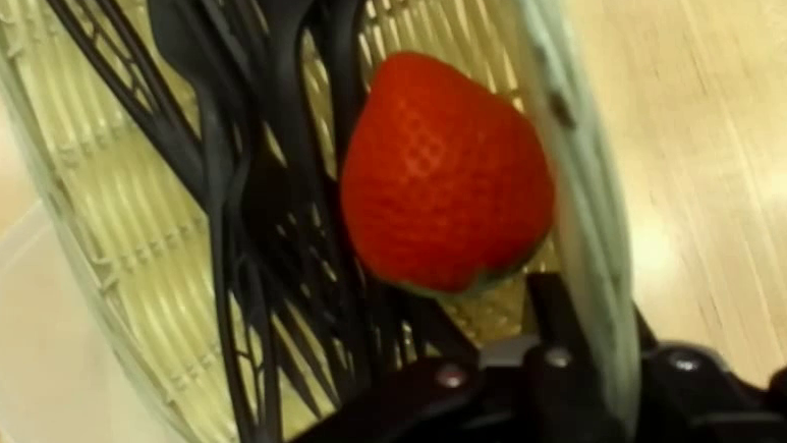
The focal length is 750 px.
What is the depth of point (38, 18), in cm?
20.5
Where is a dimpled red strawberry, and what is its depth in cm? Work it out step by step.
Position in the image: (442, 172)
Endpoints: (413, 288), (485, 87)
Size in pixels = sqrt((485 - 413)**2 + (288 - 87)**2) = 214 px
True size ~ 4.6 cm
Distance from the camera = focal length * true size / size in pixels = 750 * 4.6 / 214 = 16.1 cm
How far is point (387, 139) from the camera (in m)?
0.157
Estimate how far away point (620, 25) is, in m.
0.405
